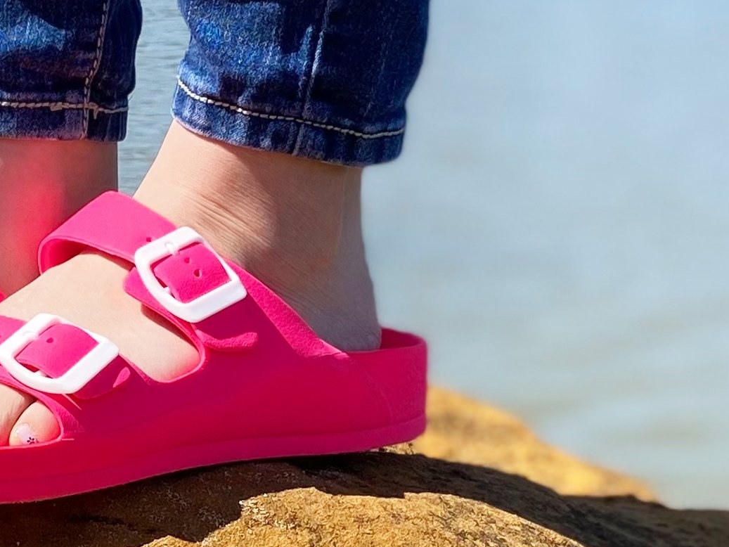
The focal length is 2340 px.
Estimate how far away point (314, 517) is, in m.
0.95
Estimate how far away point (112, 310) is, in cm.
95.9
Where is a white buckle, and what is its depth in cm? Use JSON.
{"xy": [66, 378], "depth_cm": 91.1}
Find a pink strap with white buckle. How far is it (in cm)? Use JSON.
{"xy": [24, 354], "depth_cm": 92.3}
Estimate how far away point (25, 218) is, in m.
1.02
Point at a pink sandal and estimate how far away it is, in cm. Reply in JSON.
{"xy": [132, 408], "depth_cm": 92.7}
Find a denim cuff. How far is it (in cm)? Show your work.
Position in the image: (285, 131)
Endpoints: (173, 108), (398, 153)
Span in pixels = sqrt((398 - 173)**2 + (153 - 108)**2) = 229 px
True span ~ 9.3 cm
Distance from the camera = focal length * true span / span in pixels = 2340 * 9.3 / 229 = 95.0 cm
